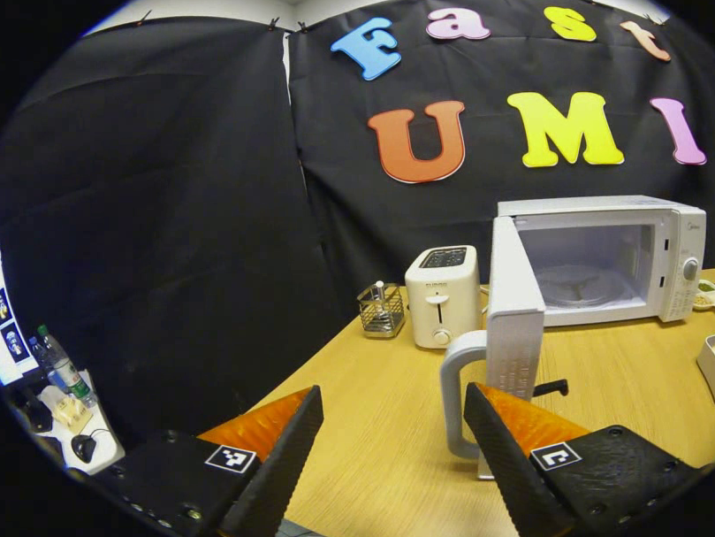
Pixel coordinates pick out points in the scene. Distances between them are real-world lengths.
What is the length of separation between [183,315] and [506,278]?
32.34 inches

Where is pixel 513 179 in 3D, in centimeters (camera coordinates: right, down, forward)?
(41.8, -28.2, 65.0)

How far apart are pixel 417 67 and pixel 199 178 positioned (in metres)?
0.742

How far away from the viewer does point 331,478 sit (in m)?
0.234

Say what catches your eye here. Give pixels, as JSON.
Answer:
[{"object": "door handle", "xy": [454, 389]}]

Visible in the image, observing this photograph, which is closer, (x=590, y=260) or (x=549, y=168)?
(x=590, y=260)

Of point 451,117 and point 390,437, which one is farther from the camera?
point 451,117

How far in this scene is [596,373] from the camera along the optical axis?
10.14 inches

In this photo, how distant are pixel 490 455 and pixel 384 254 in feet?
2.550

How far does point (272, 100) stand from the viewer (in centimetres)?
73.7

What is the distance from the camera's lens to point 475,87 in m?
0.607

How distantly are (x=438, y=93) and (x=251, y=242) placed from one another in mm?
738

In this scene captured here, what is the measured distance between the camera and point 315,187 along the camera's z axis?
2.799ft

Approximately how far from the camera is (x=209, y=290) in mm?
733

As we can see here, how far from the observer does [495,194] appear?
682 millimetres

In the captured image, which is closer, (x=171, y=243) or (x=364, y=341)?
(x=364, y=341)

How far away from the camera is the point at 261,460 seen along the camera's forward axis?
2.93 inches

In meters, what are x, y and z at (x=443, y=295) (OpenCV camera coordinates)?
(0.128, 0.047, 0.407)
